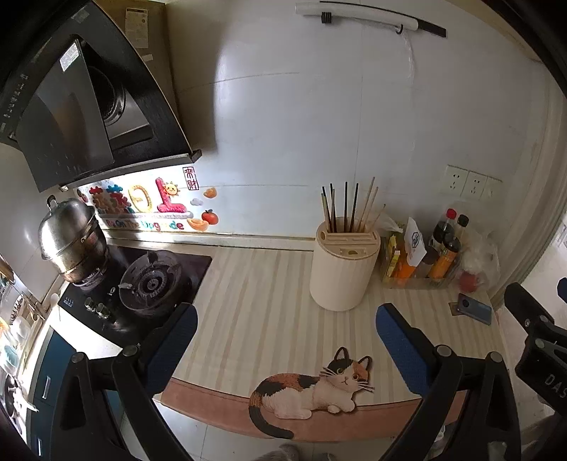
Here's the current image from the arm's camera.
1. Please report the distance between the lens and the gas stove at (148,283).
58.3 centimeters
2. The cream cylindrical utensil holder at (343,269) — depth?
42.0 centimeters
3. Distance of the point at (152,342) from the lens?
7.4 centimeters
4. which of the point at (296,367) and the point at (116,217) does the camera see from farther away
the point at (116,217)
5. The point at (426,360) — depth?
6.4 centimeters
